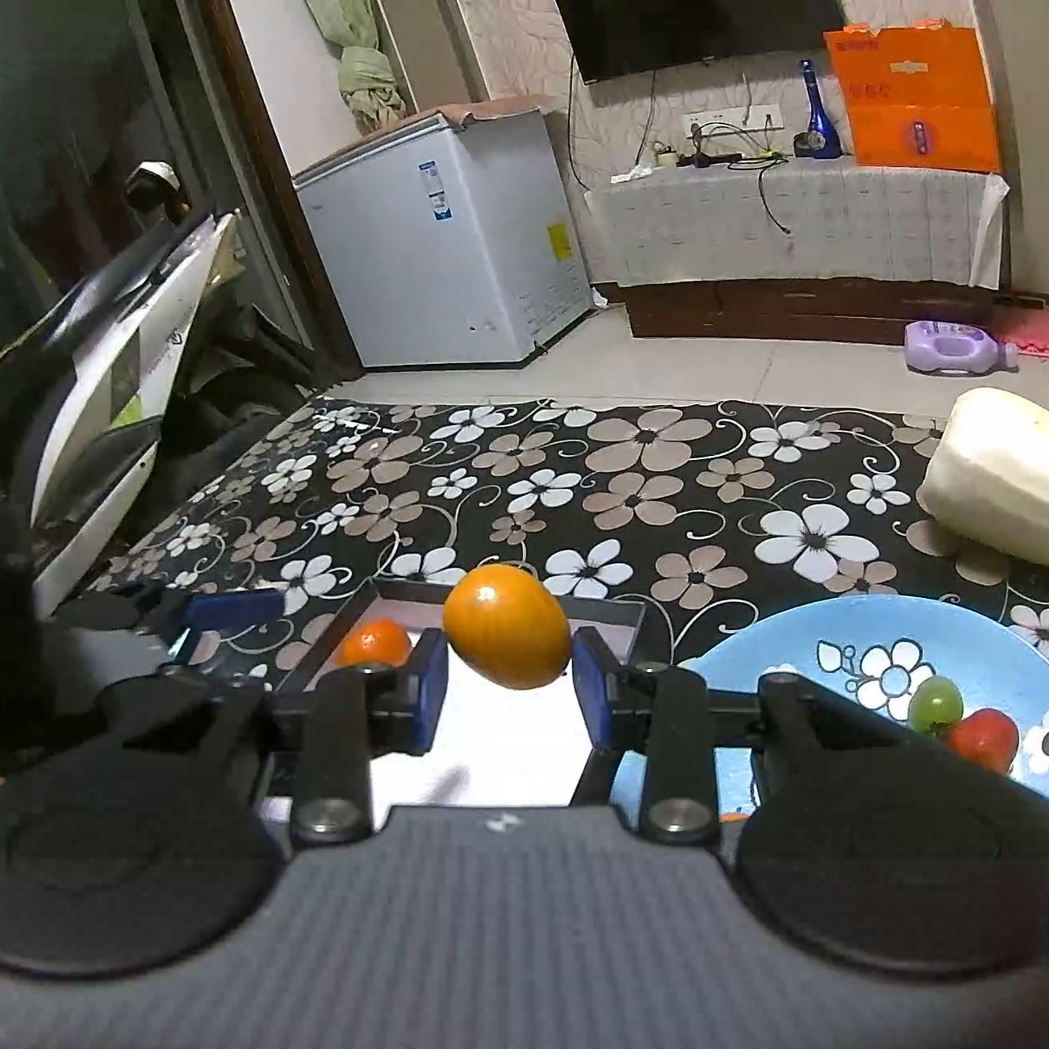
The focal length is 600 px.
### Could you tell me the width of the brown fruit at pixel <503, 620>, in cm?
3.3

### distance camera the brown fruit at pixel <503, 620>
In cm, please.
13.5

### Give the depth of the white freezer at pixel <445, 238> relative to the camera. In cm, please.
175.9

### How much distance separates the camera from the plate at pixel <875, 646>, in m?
0.232

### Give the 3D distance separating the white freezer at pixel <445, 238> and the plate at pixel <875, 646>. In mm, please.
1799

